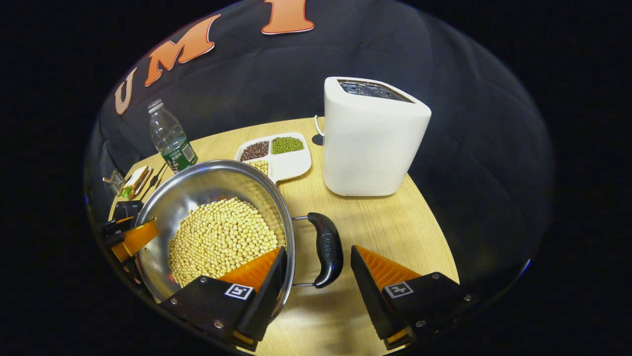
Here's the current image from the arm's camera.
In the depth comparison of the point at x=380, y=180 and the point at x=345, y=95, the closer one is the point at x=345, y=95.
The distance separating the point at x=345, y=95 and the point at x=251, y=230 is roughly 8.8 in.
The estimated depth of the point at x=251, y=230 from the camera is 7.8 in.
